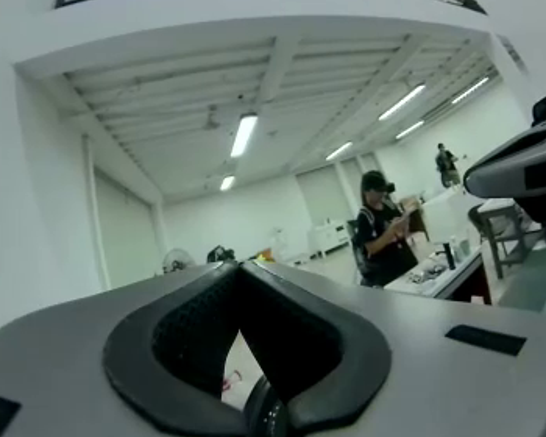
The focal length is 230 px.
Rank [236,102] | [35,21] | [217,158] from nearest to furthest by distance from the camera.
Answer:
[35,21] → [236,102] → [217,158]

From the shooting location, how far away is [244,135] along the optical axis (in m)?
2.791

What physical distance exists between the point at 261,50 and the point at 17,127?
2012 mm

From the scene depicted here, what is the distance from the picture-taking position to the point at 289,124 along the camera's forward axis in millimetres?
3763

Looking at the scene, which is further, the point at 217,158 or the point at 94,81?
the point at 217,158

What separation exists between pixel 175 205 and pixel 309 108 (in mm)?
4057

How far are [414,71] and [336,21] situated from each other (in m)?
2.848

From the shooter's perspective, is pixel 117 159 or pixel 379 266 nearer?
pixel 379 266

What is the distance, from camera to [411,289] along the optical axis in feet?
4.655

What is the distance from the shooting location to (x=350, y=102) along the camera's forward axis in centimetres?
368.7

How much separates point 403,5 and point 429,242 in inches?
154.63

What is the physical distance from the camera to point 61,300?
1133 millimetres

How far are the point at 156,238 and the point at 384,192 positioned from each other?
491.9cm

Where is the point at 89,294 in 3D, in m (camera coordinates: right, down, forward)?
(-1.324, 0.658, 1.512)

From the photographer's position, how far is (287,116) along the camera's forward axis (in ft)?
11.259

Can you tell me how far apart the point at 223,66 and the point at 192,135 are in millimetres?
1364

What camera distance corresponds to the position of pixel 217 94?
225.3 centimetres

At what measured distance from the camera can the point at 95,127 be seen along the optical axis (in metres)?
1.853

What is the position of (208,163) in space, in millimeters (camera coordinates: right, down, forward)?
(-1210, -1014, 4247)

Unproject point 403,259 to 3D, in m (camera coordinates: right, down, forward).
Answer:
(0.956, 0.337, 1.746)

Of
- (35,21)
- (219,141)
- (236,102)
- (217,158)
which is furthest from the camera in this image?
(217,158)

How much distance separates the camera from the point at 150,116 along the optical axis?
2.206 meters

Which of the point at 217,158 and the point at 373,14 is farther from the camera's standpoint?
the point at 217,158
